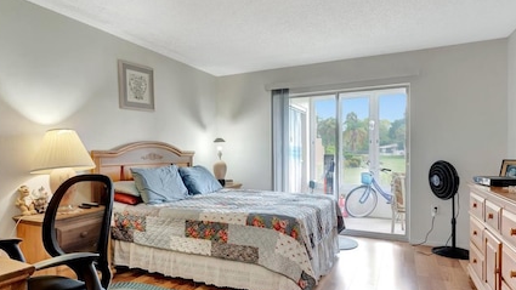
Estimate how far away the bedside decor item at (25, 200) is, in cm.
264.6
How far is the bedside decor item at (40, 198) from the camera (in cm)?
274.6
